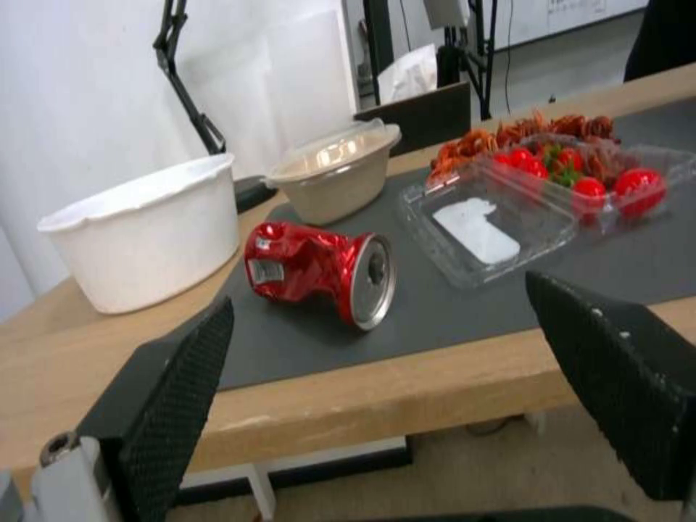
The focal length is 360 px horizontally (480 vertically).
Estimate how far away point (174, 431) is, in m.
0.083
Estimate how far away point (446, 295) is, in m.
0.260
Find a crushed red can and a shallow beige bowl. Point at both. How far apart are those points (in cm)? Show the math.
Crushed red can: at (319, 272), depth ≈ 25.2 cm
Shallow beige bowl: at (337, 175), depth ≈ 40.7 cm
Gap in the image plane ≈ 8.2 cm
Depth gap = 40.7 - 25.2 = 15.5 cm
Straight-line distance = sqrt(gap in the image plane^2 + depth gap^2) = sqrt(8.2^2 + 15.5^2) = 17.5 cm
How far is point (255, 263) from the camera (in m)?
0.300
